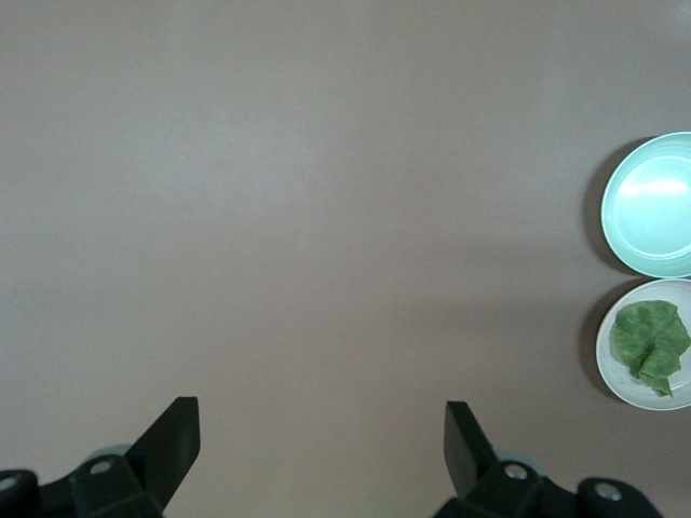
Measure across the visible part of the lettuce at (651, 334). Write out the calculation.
Physical size: about 11.7 cm
Edges: (636, 377), (663, 301)
Size in the image = sqrt((663 - 636)^2 + (377 - 301)^2) = 81 px
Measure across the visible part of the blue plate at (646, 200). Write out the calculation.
Physical size: about 18.1 cm
Edges: (646, 142), (646, 274)
Size in the image = 274 - 142 = 132 px
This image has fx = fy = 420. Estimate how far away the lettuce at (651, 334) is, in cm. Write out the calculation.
Distance from the camera = focal length * physical size / size in the image = 420 * 11.7 / 81 = 60.7 cm
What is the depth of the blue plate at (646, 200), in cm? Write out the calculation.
Distance from the camera = focal length * physical size / size in the image = 420 * 18.1 / 132 = 57.6 cm
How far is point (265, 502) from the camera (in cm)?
68.8
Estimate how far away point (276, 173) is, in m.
0.608
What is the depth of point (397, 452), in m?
0.664
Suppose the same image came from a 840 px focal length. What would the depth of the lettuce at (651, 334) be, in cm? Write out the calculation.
Distance from the camera = focal length * physical size / size in the image = 840 * 11.7 / 81 = 121.3 cm
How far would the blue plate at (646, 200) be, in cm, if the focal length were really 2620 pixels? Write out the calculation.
Distance from the camera = focal length * physical size / size in the image = 2620 * 18.1 / 132 = 359.3 cm
